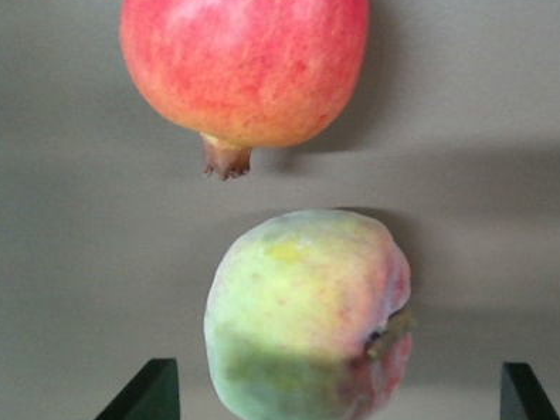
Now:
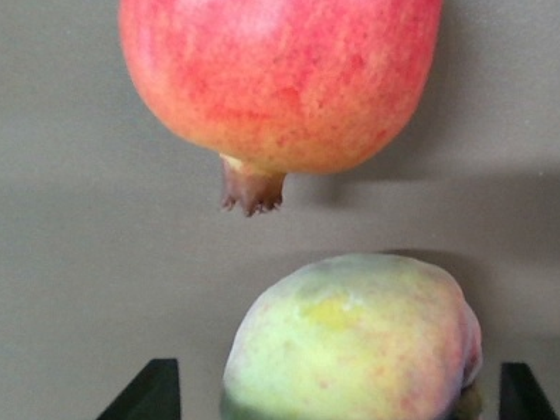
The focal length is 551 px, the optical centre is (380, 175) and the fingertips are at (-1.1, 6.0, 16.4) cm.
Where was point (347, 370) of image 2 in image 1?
[299, 291]
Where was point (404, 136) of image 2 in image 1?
[346, 117]
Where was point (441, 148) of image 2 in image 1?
[378, 125]
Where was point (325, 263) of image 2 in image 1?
[285, 216]
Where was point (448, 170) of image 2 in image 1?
[384, 143]
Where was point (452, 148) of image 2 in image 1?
[387, 125]
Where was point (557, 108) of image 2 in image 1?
[471, 93]
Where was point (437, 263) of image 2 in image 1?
[375, 216]
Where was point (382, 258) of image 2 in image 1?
[329, 213]
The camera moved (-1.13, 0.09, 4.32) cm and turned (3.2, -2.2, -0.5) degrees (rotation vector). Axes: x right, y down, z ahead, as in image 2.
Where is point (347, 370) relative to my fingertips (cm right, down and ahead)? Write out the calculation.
Match in image 1: (299, 291)
Lens distortion: small
With the camera's turn undone = (299, 291) rotated by (-3.2, 2.2, 0.5) degrees = (318, 322)
Shift in y = 322 − 370 = -48 px
Pixels from centre = 322 − 175 = 147 px
Depth = (focal length × move down − pixels from centre × move ahead) ÷ shift = (551 × 0.09 − 147 × 4.32) ÷ (-48) = (49.59 − 635.04) ÷ (-48) = -585.45 ÷ (-48) = 12.2 cm
Right of the camera = (x − centre x) × depth ÷ focal length = (347 − 380) × 12.2 ÷ 551 = -0.7 cm
Down from the camera = (y − centre y) × depth ÷ focal length = (370 − 175) × 12.2 ÷ 551 = 4.3 cm
From the fingertips = (right, down, depth) − fingertips = (-0.7, 4.3, 12.2) − (-1.1, 6.0, 16.4) = (0.4, -1.7, -4.2) cm
Would the fingertips close on that exact spot? no
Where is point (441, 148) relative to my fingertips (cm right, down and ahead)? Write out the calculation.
Match in image 1: (378, 125)
Lens distortion: small
With the camera's turn undone = (378, 125) rotated by (-3.2, 2.2, 0.5) degrees = (399, 156)
Shift in x = 399 − 441 = -42 px
Pixels from centre = 399 − 380 = 19 px
Depth = (focal length × move right − pixels from centre × move ahead) ÷ shift = (551 × (-1.13) − 19 × 4.32) ÷ (-42) = (-622.63 − 82.08) ÷ (-42) = -704.71 ÷ (-42) = 16.8 cm
Right of the camera = (x − centre x) × depth ÷ focal length = (441 − 380) × 16.8 ÷ 551 = 1.9 cm
Down from the camera = (y − centre y) × depth ÷ focal length = (148 − 175) × 16.8 ÷ 551 = -0.8 cm
From the fingertips = (right, down, depth) − fingertips = (1.9, -0.8, 16.8) − (-1.1, 6.0, 16.4) = (3.0, -6.8, 0.4) cm
Would the fingertips close on that exact spot? no
